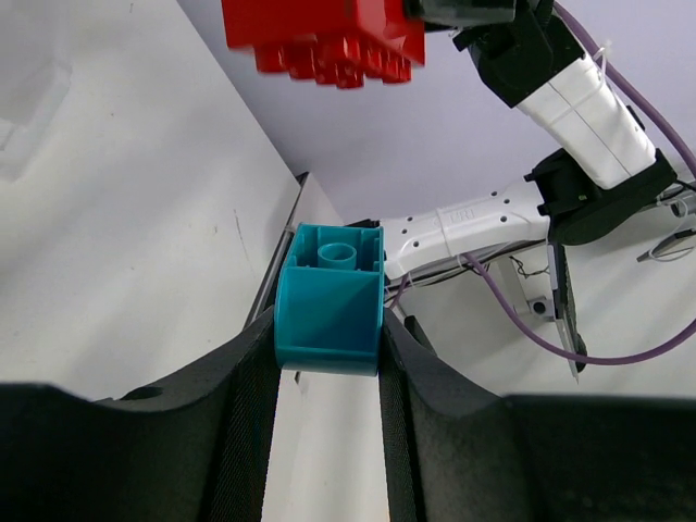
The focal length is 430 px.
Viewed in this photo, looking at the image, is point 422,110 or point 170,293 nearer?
point 170,293

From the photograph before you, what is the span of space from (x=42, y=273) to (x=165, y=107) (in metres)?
0.28

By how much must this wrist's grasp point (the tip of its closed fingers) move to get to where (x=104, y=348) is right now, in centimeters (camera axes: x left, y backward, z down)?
(18.1, -17.7, 4.8)

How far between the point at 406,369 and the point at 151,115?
48.4 cm

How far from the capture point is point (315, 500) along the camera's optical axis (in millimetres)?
504

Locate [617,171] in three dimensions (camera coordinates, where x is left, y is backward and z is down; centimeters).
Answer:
(-25.9, -40.4, -8.9)

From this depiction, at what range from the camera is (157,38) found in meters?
0.53

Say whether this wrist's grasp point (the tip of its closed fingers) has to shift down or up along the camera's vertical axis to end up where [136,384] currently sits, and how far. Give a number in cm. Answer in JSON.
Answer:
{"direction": "down", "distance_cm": 8.0}

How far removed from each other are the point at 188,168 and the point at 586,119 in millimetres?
413

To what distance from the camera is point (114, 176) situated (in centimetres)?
39.4

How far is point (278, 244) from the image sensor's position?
62.8 cm

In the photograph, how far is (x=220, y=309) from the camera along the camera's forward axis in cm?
46.1

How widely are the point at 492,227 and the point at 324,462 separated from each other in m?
0.36

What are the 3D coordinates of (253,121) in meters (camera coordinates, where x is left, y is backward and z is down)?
(0.152, -0.696, -0.234)

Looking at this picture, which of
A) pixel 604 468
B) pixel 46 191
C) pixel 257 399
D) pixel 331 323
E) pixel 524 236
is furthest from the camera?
pixel 524 236

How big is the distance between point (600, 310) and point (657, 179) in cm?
75.5

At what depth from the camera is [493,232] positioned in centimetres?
47.8

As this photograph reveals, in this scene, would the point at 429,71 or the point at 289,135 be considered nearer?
the point at 429,71

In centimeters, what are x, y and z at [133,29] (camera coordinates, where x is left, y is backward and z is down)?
(25.0, -49.4, -27.5)

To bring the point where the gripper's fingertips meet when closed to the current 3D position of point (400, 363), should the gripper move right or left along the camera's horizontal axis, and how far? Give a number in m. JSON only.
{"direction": "right", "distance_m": 0.018}

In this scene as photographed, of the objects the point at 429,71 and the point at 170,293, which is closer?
the point at 170,293

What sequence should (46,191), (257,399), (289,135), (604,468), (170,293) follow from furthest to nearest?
(289,135)
(170,293)
(46,191)
(257,399)
(604,468)

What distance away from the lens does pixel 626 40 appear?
620 mm

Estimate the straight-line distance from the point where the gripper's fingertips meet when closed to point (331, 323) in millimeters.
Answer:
25

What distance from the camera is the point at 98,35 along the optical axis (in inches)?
17.30

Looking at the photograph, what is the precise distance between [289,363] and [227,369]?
0.122ft

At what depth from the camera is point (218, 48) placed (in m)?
0.66
